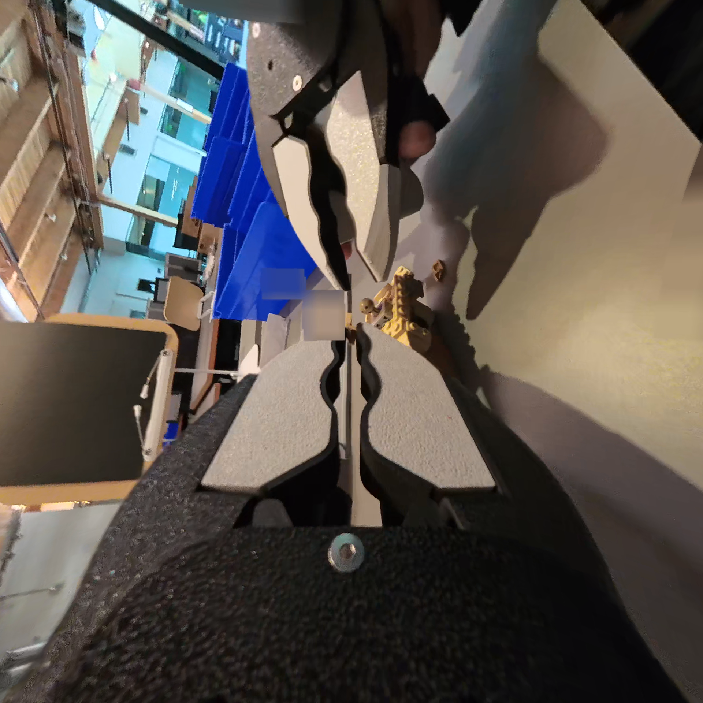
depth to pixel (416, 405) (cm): 8
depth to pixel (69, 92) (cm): 441
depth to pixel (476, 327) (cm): 18
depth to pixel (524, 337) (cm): 16
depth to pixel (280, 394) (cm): 9
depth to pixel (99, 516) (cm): 490
